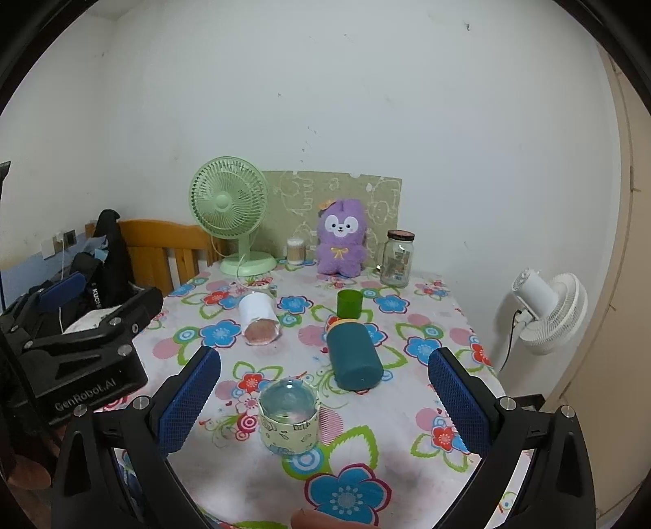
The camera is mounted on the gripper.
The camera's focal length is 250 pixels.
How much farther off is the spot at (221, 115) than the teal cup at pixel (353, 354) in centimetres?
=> 34.6 cm
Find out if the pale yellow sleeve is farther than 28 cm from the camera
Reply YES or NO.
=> NO
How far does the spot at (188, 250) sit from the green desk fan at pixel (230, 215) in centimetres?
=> 38.1 cm
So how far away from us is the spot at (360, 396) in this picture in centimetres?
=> 31.6 cm
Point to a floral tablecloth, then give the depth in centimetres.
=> (366, 459), 22.3 cm
